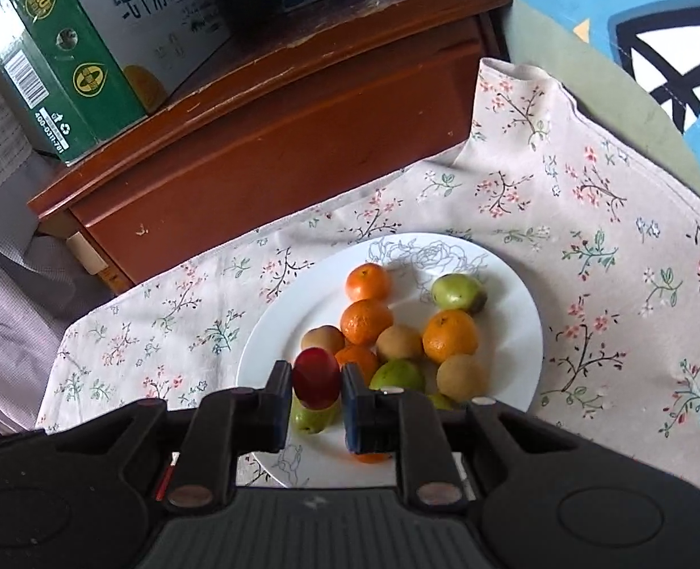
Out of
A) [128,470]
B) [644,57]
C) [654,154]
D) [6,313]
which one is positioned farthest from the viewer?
[6,313]

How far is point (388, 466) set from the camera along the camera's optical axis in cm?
21.5

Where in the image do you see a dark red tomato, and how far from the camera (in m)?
(315, 377), 0.134 m

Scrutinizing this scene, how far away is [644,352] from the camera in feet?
0.663

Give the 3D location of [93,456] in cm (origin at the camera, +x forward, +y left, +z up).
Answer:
(5.8, 4.3, -3.0)

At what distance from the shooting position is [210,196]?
376 millimetres

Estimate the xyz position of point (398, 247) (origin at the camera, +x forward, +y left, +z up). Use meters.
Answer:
(0.321, -0.037, 0.028)

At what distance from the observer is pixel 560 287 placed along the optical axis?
25.6cm

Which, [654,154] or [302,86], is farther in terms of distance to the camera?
[302,86]

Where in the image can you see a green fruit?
(314, 416)

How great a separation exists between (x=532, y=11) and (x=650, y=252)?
0.188 m

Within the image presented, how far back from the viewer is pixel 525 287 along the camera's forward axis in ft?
0.824

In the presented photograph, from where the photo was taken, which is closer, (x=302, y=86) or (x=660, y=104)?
(x=660, y=104)

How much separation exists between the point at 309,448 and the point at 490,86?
0.284 m

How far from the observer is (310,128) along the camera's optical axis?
1.123ft

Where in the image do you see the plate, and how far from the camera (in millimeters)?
(519, 311), 244 millimeters

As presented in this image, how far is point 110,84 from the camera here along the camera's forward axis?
274 millimetres

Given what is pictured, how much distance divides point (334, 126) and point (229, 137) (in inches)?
3.54

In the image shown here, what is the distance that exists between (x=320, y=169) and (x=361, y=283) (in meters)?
0.139

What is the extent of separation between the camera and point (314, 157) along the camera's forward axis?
0.364 metres
